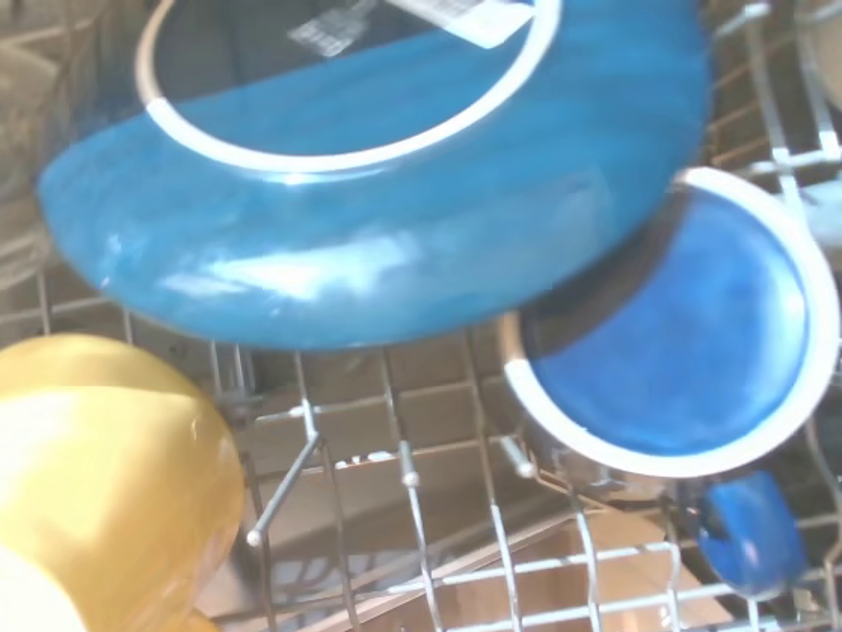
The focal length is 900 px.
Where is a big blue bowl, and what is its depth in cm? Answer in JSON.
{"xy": [359, 198], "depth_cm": 23.1}
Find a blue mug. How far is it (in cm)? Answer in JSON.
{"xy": [675, 355], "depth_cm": 24.1}
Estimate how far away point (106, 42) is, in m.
0.292
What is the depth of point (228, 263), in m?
0.233
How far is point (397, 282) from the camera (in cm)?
22.4
